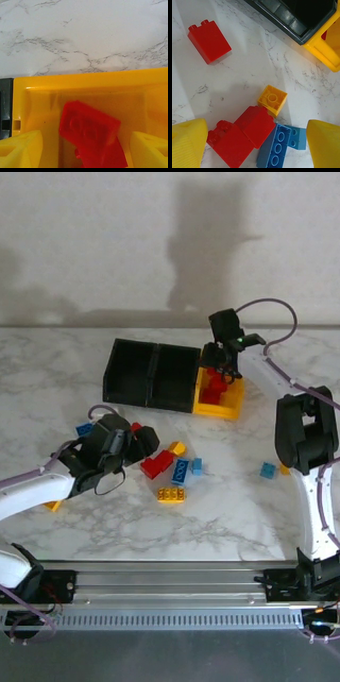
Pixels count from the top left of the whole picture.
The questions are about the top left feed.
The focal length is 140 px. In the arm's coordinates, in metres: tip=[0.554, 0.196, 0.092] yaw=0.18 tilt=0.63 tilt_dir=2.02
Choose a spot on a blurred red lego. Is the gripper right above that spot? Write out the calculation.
Blurred red lego: at (89, 127)
Spot straight below the gripper: (90, 134)
Offset right in the image ≈ -0.001 m
Offset up in the image ≈ 0.005 m
Image right, in the arm's axes = (cos(yaw), sin(yaw)) = (cos(0.18), sin(0.18)) = (0.984, 0.179)
Image up, in the arm's axes = (-sin(yaw), cos(yaw)) = (-0.179, 0.984)
Move = offset right · image right + offset up · image up = -0.001 · (0.984, 0.179) + 0.005 · (-0.179, 0.984) = (-0.002, 0.005) m
Goal = tip + move = (0.554, 0.196) + (-0.002, 0.005) = (0.552, 0.201) m
Distance to move = √((-0.002)² + 0.005²) = 0.005 m
Lined up (within 0.02 m)? 0.005 < 0.02, so yes
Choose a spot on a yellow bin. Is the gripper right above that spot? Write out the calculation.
Yellow bin: at (99, 84)
Spot straight below the gripper: (90, 134)
Offset right in the image ≈ 0.010 m
Offset up in the image ≈ 0.036 m
Image right, in the arm's axes = (cos(yaw), sin(yaw)) = (cos(0.18), sin(0.18)) = (0.984, 0.179)
Image up, in the arm's axes = (-sin(yaw), cos(yaw)) = (-0.179, 0.984)
Move = offset right · image right + offset up · image up = 0.010 · (0.984, 0.179) + 0.036 · (-0.179, 0.984) = (0.003, 0.037) m
Goal = tip + move = (0.554, 0.196) + (0.003, 0.037) = (0.557, 0.233) m
Distance to move = √(0.003² + 0.037²) = 0.037 m
Lined up (within 0.02 m)? 0.037 ≥ 0.02, so no
